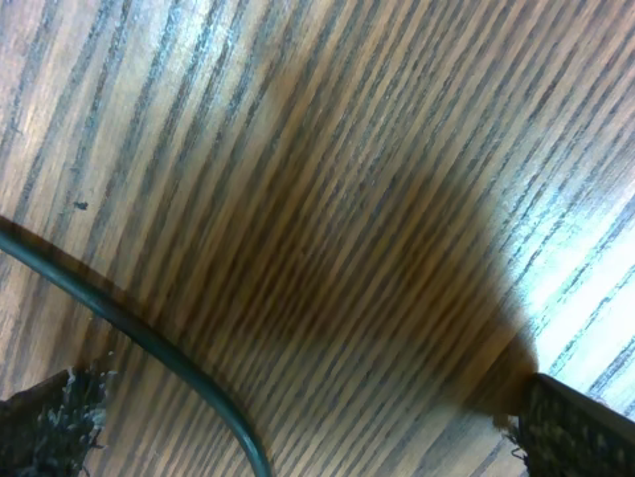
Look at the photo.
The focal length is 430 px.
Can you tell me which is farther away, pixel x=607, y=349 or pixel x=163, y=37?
pixel x=607, y=349

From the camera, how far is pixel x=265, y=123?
0.077 metres

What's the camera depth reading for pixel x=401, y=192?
0.081 metres

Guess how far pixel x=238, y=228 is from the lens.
0.084 metres

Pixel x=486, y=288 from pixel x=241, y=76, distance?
0.063 metres

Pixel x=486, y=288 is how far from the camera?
0.088 metres

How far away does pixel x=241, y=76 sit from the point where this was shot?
0.075 metres

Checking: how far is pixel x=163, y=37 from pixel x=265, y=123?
0.022 metres

